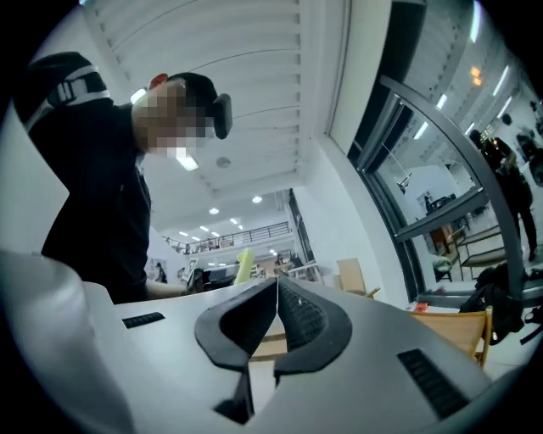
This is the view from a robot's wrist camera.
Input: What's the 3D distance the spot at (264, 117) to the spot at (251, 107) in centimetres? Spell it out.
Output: twenty-three centimetres
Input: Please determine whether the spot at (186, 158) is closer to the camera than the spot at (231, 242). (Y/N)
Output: Y
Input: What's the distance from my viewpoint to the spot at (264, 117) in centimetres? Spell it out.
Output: one hundred forty-seven centimetres
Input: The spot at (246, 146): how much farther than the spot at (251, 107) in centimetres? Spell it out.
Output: fifty-four centimetres
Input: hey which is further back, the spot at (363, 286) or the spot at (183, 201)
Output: the spot at (183, 201)
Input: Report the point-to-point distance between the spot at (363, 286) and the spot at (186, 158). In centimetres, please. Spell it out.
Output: two hundred fifty-nine centimetres
